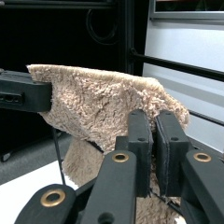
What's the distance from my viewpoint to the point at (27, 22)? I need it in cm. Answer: 115.7 cm
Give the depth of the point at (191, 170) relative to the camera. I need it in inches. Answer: 2.4 in
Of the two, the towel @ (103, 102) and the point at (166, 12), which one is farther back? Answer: The point at (166, 12)
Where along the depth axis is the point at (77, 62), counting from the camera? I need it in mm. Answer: 1429 mm
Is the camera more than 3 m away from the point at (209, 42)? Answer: No
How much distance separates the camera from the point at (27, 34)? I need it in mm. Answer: 1183 mm
